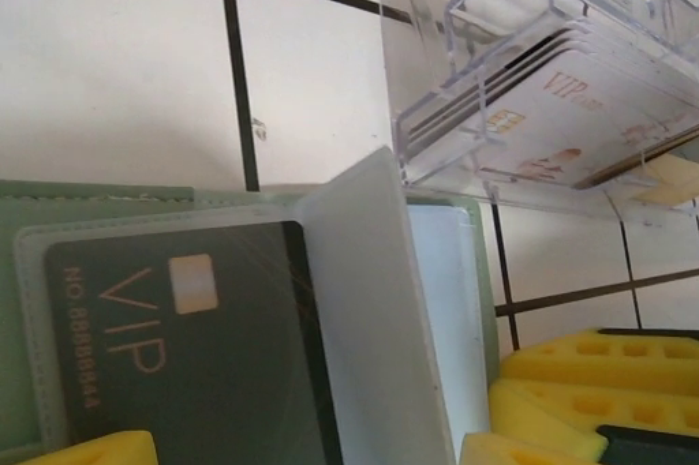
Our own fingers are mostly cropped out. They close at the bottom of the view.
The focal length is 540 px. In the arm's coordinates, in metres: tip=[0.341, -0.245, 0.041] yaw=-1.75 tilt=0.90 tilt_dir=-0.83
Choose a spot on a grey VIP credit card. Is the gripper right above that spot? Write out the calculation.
Grey VIP credit card: at (189, 336)
Going straight down, the gripper lands at: (253, 446)
Offset right in the picture ≈ -0.015 m
Offset up in the picture ≈ 0.022 m
Picture right, in the arm's axes = (cos(yaw), sin(yaw)) = (cos(-1.75), sin(-1.75)) = (-0.178, -0.984)
Picture up, in the arm's axes = (-sin(yaw), cos(yaw)) = (0.984, -0.178)
Move = offset right × picture right + offset up × picture up = -0.015 × (-0.178, -0.984) + 0.022 × (0.984, -0.178) = (0.024, 0.011) m
New position = tip + move = (0.341, -0.245) + (0.024, 0.011) = (0.365, -0.234) m
Distance to move = √(0.024² + 0.011²) = 0.026 m
Lined up (within 0.02 m)? 0.026 ≥ 0.02, so no
